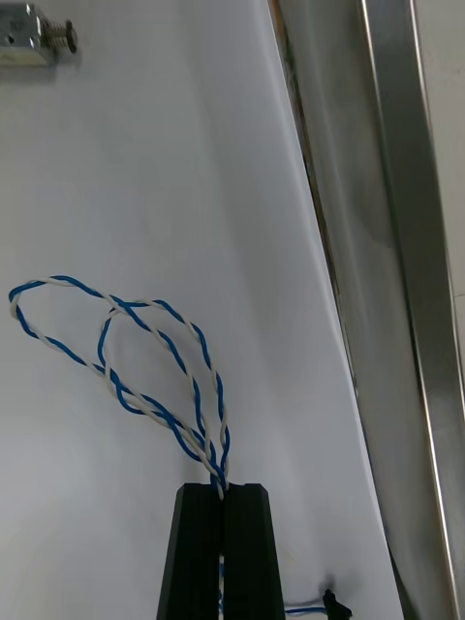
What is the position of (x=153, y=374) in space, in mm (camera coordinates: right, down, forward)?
(-23, 21, 123)

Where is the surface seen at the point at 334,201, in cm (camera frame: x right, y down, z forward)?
(3.1, -3.0, 10.7)

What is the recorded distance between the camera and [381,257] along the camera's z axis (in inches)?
3.79

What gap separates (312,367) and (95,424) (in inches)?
2.92

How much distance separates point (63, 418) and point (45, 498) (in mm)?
32

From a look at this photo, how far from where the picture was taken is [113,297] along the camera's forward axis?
0.386 feet

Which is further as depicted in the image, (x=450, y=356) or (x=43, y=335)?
(x=43, y=335)

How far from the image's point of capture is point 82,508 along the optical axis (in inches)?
5.26

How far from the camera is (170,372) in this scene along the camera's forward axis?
0.405 ft

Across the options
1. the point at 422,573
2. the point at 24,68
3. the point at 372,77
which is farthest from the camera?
the point at 422,573

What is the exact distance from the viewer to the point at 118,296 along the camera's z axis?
0.386 ft

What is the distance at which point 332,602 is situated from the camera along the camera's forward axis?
141 millimetres

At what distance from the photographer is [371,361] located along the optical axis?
118mm

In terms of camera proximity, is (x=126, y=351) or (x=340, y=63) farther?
(x=126, y=351)

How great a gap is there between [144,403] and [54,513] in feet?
0.177

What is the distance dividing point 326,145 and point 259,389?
0.249 feet

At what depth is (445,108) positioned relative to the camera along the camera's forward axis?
11.0 centimetres

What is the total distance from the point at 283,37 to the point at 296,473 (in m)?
0.134

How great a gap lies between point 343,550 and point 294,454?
0.143ft

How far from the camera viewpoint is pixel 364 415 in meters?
0.127

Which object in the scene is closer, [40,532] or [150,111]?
[150,111]

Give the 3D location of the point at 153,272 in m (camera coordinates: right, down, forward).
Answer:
(-0.021, -0.011, 0.116)

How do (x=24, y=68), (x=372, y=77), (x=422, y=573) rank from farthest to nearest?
(x=422, y=573) > (x=24, y=68) > (x=372, y=77)
